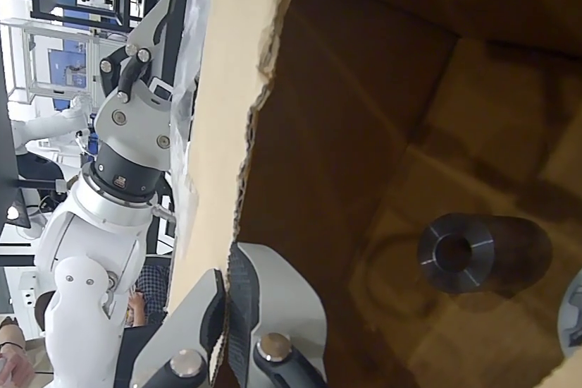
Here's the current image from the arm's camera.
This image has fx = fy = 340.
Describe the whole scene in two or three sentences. The right side of the view looks into a brown cardboard box with a dark, hollow metal cylinder inside. Grey gripper jaws sit on either side of the box's edge at the bottom. On the left, a white and grey robot arm stands in a bright room with equipment and part of a person visible.
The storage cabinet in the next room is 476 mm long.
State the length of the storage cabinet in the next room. 476 mm
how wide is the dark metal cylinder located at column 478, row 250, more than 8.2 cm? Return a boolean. False
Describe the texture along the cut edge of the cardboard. Wavy, corrugated ridges
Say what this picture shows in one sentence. A gripper's jaws are at the edge of a cardboard box holding a dark hollow cylinder, with a white robot arm outside the box.
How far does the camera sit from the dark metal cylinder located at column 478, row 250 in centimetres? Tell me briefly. That's 15.1 cm.
